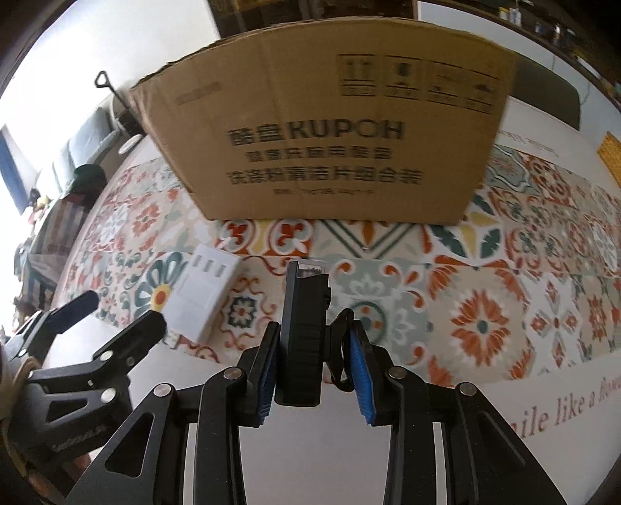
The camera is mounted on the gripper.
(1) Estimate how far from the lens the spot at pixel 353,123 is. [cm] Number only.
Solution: 11
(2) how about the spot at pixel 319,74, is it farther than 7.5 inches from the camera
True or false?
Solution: False
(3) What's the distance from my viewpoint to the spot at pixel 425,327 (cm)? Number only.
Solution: 15
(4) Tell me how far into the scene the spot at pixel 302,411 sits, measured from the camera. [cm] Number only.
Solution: 14
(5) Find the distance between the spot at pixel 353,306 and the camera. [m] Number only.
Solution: 0.16
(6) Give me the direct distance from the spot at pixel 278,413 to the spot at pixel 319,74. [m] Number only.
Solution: 0.20
